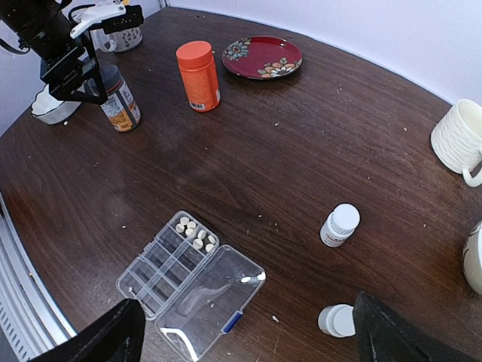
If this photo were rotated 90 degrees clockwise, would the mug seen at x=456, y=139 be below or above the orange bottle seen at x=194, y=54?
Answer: Below
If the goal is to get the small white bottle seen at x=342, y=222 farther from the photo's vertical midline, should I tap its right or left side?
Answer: Left
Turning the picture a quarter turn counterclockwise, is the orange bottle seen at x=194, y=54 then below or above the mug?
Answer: Below
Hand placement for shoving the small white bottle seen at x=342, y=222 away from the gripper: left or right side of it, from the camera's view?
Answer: Left
